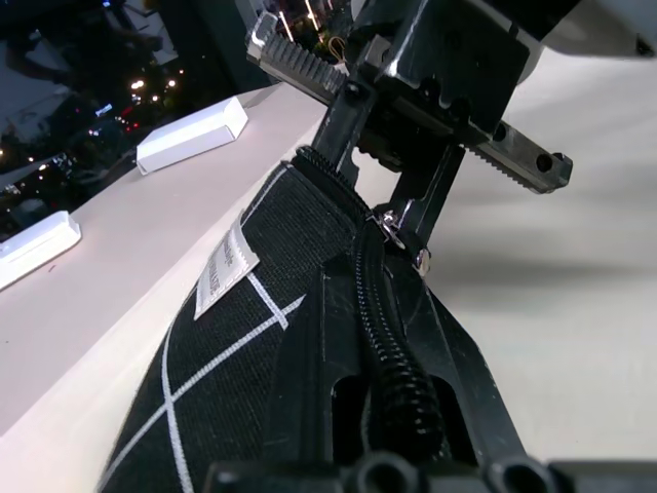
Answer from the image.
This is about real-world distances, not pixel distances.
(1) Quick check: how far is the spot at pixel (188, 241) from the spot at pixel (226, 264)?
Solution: 24.4 cm.
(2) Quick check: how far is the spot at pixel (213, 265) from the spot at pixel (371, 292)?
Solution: 7.6 cm.
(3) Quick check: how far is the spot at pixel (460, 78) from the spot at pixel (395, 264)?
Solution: 5.1 cm.
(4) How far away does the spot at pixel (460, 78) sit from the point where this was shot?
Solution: 10.3 cm.
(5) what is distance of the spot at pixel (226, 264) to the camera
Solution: 12.8 cm.
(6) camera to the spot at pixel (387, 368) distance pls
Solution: 6.2 cm.
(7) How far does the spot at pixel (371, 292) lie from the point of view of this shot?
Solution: 7.6 cm.
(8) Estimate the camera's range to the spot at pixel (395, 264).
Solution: 9.9 cm.
